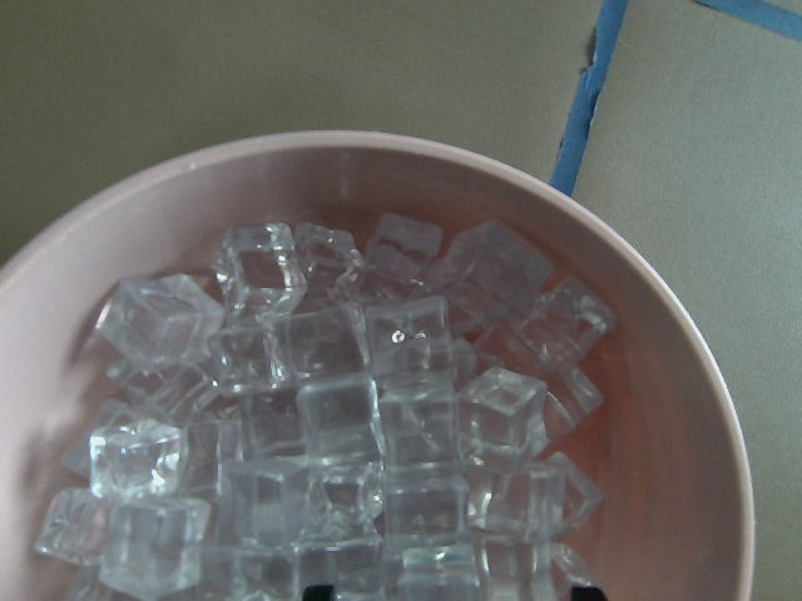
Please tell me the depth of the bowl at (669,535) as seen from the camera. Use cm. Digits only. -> 16.9
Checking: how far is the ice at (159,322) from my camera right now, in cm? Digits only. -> 16.4
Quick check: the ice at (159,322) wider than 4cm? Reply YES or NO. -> NO
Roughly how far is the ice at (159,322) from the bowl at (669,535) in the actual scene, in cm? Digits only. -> 15.9
